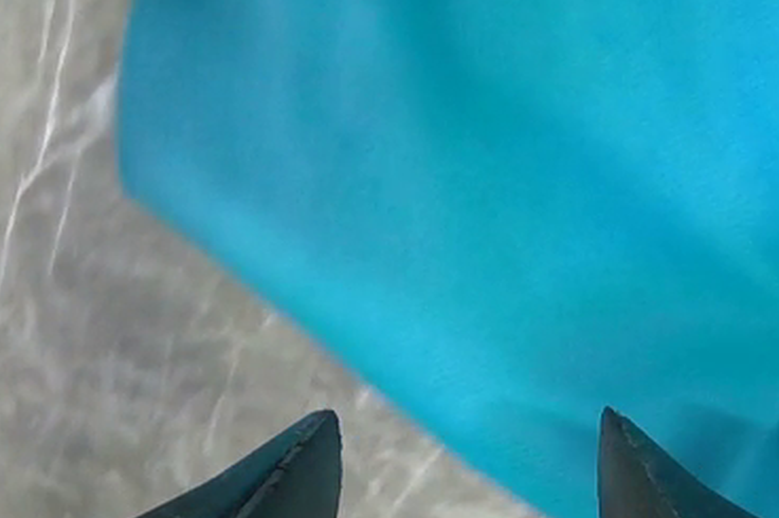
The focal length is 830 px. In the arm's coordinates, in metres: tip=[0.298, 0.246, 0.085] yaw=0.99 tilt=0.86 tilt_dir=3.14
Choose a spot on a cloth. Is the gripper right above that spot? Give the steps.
Cloth: pixel (636, 121)
Spot straight below the gripper: (567, 387)
Gap right in the image ~ 0.011 m
Gap up in the image ~ 0.056 m
Image right, in the arm's axes = (cos(yaw), sin(yaw)) = (cos(0.99), sin(0.99)) = (0.549, 0.836)
Image up, in the arm's axes = (-sin(yaw), cos(yaw)) = (-0.836, 0.549)
Move = gap right * image right + gap up * image up = 0.011 * (0.549, 0.836) + 0.056 * (-0.836, 0.549) = (-0.041, 0.040) m
Goal = tip + move = (0.298, 0.246) + (-0.041, 0.040) = (0.257, 0.286) m
Length of the move = sqrt((-0.041)**2 + 0.040**2) = 0.057 m
Lined up (within 0.02 m)? 0.057 >= 0.02, so no
